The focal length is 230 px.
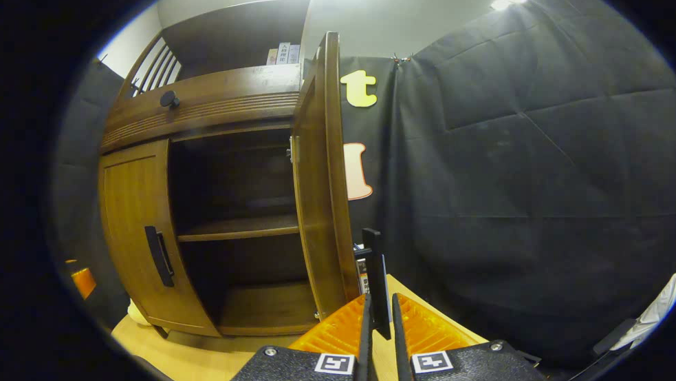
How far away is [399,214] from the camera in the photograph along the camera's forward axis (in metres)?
1.067

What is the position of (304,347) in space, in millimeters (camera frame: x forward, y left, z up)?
(75, 19, -78)

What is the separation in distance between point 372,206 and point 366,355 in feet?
3.632

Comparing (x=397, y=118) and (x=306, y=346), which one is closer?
(x=306, y=346)

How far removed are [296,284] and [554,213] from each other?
0.880 metres

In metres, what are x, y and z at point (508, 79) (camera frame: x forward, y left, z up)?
(0.493, -0.551, 0.444)

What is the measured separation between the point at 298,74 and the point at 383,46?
4.116ft

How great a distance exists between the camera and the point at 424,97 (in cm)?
93.2

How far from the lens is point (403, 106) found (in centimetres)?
109.6

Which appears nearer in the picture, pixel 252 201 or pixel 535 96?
pixel 535 96

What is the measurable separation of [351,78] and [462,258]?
126.1cm

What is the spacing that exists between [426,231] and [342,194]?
0.841 meters

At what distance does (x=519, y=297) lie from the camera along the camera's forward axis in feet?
1.470

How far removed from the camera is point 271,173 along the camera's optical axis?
0.762 metres

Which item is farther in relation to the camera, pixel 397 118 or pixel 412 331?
pixel 397 118

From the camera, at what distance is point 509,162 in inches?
21.00

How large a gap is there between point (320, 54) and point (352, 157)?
101.3cm

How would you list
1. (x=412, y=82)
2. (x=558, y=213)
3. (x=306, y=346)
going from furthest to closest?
1. (x=412, y=82)
2. (x=558, y=213)
3. (x=306, y=346)

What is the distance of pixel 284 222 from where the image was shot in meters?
0.505

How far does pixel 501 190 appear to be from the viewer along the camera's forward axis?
0.564 metres

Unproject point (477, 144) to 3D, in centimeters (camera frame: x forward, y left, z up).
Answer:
(65.2, -48.4, 19.2)

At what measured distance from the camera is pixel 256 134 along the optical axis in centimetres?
46.1

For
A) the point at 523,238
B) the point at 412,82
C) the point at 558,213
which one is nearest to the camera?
the point at 558,213
